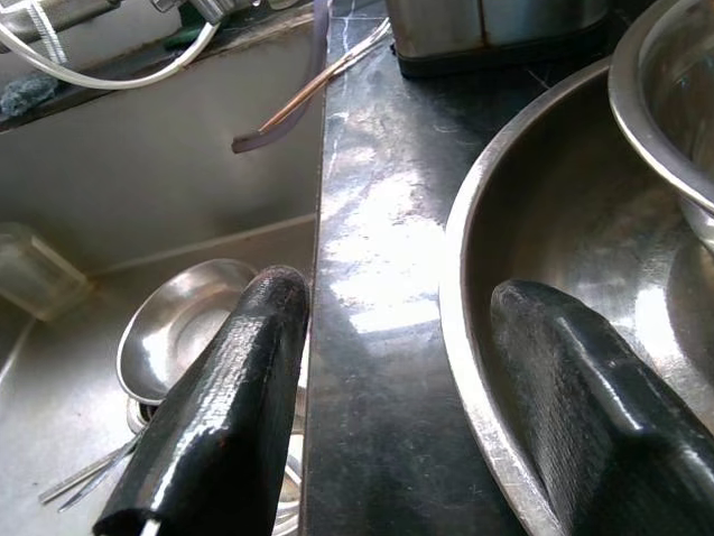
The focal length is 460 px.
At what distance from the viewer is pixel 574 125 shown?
146 mm

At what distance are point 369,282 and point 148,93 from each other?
39.1 cm

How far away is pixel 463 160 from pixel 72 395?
1.727ft

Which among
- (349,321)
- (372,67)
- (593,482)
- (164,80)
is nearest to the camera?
(593,482)

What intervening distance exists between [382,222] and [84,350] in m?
0.521

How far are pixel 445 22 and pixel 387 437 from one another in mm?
197

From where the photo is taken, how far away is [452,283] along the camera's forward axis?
11.9 cm

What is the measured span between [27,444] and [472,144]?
557 millimetres

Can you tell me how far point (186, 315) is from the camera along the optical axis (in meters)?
0.535

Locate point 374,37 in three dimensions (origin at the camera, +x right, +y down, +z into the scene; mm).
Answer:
(12, -151, 290)

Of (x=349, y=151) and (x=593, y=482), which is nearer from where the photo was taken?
(x=593, y=482)

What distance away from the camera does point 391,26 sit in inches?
9.47

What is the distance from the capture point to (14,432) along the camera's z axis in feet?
1.641

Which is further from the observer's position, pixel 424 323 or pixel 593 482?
pixel 424 323

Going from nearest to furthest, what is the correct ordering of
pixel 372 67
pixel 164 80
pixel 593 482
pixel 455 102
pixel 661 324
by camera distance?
1. pixel 593 482
2. pixel 661 324
3. pixel 455 102
4. pixel 372 67
5. pixel 164 80

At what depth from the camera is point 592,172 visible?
14.6cm

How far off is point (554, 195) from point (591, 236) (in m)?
0.017

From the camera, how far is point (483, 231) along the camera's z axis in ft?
0.422

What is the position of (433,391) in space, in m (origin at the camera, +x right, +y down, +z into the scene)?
(0.022, 0.036, 0.131)

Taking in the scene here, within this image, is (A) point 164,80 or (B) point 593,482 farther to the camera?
(A) point 164,80

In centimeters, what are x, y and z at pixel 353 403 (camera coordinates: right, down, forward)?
(-0.1, 4.1, 13.8)

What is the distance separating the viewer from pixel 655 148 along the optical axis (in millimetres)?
100

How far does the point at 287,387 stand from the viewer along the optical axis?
0.078m
